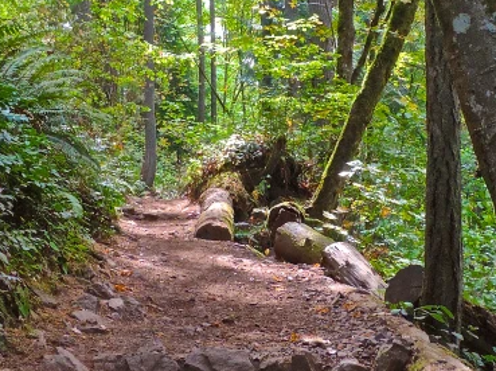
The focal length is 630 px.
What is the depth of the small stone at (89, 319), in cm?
453.9
